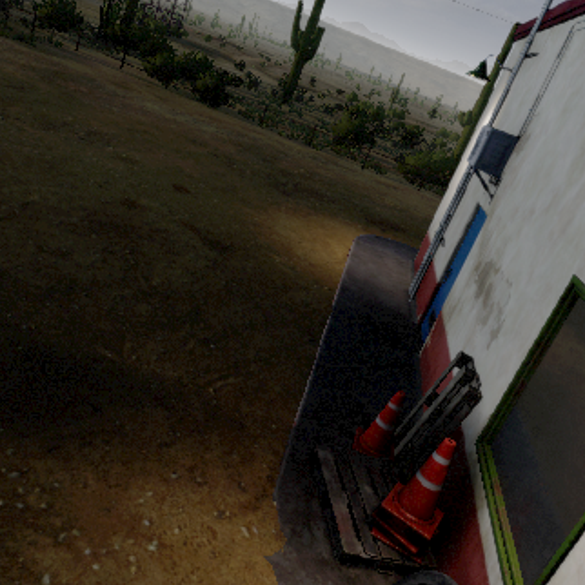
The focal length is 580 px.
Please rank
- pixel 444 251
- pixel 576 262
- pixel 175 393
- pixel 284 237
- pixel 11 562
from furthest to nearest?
1. pixel 284 237
2. pixel 444 251
3. pixel 175 393
4. pixel 576 262
5. pixel 11 562

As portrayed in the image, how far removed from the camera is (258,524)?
4597mm

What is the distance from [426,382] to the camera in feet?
24.7

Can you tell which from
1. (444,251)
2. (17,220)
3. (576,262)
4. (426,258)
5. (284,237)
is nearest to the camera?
(576,262)

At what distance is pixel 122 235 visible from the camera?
8706 mm

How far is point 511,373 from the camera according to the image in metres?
4.87

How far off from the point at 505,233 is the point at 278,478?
3.70m

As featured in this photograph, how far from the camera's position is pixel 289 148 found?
22.6m

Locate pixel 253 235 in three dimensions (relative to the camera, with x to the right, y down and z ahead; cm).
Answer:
(-78, -110, 1086)

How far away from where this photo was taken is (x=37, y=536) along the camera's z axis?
3761 mm

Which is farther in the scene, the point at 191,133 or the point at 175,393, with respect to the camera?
the point at 191,133

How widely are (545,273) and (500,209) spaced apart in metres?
2.53

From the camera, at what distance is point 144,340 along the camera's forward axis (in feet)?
20.8

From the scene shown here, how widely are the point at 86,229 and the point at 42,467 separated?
15.9 ft

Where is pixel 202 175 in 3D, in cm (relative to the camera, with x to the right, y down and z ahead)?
(-216, -278, 1339)

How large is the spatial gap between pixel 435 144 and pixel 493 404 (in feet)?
219

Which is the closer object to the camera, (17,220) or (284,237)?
(17,220)

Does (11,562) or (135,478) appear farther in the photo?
(135,478)

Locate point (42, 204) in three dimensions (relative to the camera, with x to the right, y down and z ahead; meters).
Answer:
(-3.88, -1.37, 8.64)

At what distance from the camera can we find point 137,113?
17.5 metres

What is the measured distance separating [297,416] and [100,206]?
18.0ft

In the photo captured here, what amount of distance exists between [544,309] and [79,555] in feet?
12.5

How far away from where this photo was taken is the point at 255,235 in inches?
429
